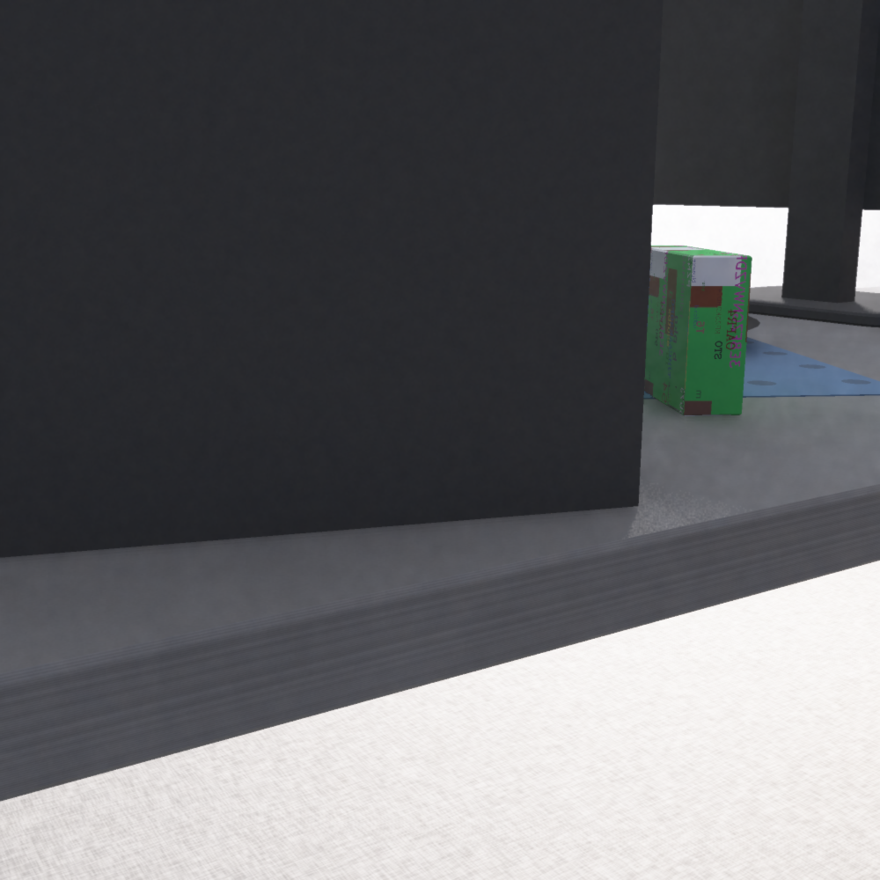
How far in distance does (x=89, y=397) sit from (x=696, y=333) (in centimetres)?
28.9

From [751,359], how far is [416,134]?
41.6cm

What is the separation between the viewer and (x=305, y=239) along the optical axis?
1.043 feet

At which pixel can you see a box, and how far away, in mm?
(697, 329), 504 mm

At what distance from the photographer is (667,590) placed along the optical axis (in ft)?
1.14

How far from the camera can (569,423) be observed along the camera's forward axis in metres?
0.35

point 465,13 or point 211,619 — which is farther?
point 465,13

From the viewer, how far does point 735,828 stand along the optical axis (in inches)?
56.90

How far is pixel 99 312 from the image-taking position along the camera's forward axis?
30.6 cm

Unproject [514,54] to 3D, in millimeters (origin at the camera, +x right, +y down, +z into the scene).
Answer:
(21, -110, 324)

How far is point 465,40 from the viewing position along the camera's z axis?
31.9 centimetres

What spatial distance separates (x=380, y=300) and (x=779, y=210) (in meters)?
3.20

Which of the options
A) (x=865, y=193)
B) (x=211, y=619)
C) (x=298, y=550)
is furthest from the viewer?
(x=865, y=193)

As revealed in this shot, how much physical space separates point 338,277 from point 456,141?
0.05 metres

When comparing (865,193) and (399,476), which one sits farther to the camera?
(865,193)

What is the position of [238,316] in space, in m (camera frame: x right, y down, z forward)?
(-0.056, -0.035, 0.317)

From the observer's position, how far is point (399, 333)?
0.33 m

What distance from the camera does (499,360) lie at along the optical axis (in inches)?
13.49
